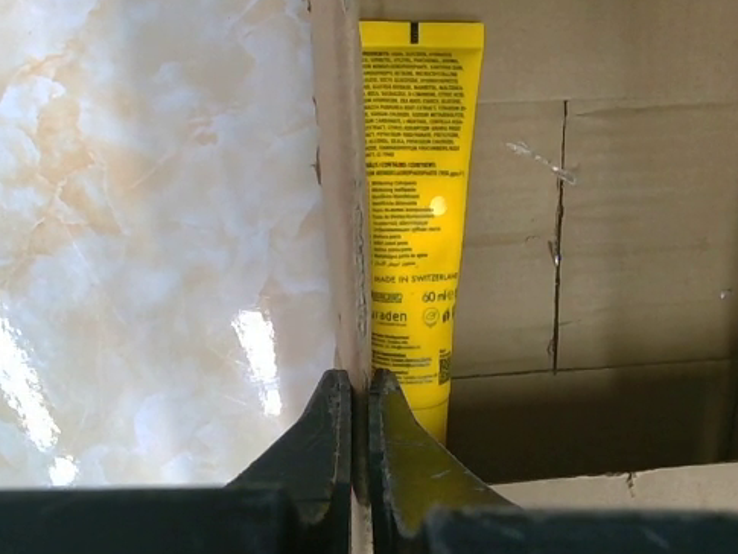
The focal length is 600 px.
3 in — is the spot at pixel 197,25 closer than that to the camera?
Nope.
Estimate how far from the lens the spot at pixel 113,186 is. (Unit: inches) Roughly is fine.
It's 8 in away.
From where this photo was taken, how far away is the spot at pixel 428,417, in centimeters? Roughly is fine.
Roughly 21 cm from the viewpoint.
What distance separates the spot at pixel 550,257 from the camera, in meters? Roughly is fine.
The depth is 0.23 m.
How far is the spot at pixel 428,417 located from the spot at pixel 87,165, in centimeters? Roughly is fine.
It comes to 14 cm.
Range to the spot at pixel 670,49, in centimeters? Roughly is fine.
Roughly 21 cm from the viewpoint.
